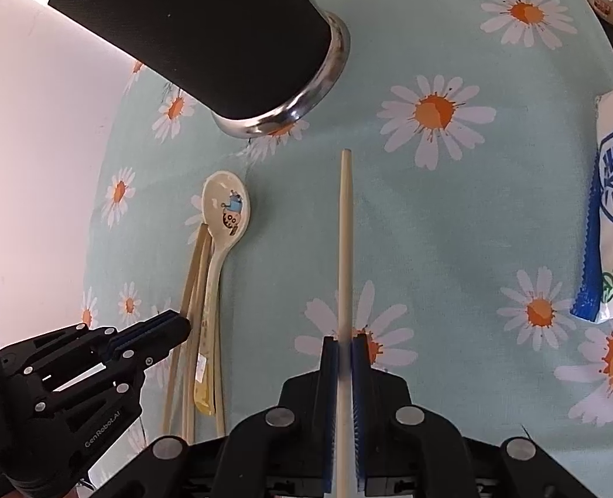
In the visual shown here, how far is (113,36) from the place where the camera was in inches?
5.68

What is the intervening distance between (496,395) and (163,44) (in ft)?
0.77

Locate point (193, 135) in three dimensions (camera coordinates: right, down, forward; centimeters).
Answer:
(-9.3, -9.2, 27.4)

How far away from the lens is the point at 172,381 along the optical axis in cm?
23.5

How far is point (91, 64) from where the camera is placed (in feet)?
4.03

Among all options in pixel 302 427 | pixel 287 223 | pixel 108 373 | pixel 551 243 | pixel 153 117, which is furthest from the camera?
pixel 153 117

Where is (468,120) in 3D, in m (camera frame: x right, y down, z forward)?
(0.083, -0.068, 0.166)

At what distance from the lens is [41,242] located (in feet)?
3.63

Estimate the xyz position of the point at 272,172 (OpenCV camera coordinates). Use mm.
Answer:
(-22, -48, 222)

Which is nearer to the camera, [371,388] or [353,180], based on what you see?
[371,388]

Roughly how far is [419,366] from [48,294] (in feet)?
4.73

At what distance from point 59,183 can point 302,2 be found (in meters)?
1.41

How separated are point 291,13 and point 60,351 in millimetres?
240

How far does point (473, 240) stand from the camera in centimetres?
15.5

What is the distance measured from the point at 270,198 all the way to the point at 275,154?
0.096ft

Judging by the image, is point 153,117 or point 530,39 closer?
point 530,39

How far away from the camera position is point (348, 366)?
0.12 metres

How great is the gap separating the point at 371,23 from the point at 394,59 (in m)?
0.04

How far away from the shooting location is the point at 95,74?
4.148 ft

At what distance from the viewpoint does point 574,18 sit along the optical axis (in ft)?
0.45

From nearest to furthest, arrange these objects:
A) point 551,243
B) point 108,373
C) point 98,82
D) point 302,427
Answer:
1. point 302,427
2. point 551,243
3. point 108,373
4. point 98,82

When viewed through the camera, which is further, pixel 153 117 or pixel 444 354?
pixel 153 117

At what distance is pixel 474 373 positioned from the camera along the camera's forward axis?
143 mm
